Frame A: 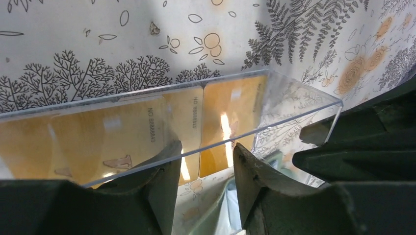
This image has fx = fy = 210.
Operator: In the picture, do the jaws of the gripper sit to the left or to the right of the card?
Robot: Right
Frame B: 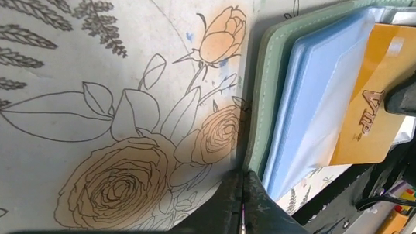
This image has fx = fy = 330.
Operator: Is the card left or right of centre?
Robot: Right
